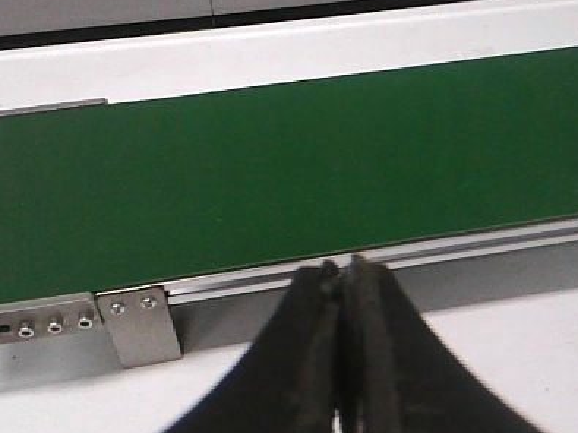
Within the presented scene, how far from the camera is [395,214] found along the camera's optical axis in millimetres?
405

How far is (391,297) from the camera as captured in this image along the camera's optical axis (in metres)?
0.099

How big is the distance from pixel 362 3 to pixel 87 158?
0.331 metres

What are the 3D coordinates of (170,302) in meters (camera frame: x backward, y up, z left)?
(-0.396, -0.045, 0.063)

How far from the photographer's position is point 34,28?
63.4 centimetres

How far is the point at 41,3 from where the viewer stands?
0.615m

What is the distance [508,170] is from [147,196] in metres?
0.213

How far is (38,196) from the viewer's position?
1.413ft

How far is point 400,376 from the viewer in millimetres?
78

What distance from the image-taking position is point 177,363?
0.435 meters

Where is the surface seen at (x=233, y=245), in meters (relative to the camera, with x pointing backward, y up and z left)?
(-0.397, -0.015, 0.030)

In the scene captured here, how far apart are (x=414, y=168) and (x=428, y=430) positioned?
370 millimetres

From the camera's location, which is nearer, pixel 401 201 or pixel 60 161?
pixel 401 201

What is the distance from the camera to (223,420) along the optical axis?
7.3 centimetres

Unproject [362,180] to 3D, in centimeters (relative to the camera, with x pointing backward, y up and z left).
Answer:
(-42.4, 2.1, -4.3)

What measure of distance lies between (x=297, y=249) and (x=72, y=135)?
17.2cm

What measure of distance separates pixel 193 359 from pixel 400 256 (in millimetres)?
136

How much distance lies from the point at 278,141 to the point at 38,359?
188mm

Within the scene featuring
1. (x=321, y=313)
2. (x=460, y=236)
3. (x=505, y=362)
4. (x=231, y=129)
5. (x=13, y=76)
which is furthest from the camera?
(x=13, y=76)

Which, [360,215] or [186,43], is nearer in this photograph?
[360,215]

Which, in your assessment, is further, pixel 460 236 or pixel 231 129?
pixel 231 129

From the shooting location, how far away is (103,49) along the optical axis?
63.9cm

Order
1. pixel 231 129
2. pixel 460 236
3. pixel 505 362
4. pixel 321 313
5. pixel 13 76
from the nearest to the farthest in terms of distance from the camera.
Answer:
pixel 321 313, pixel 460 236, pixel 505 362, pixel 231 129, pixel 13 76
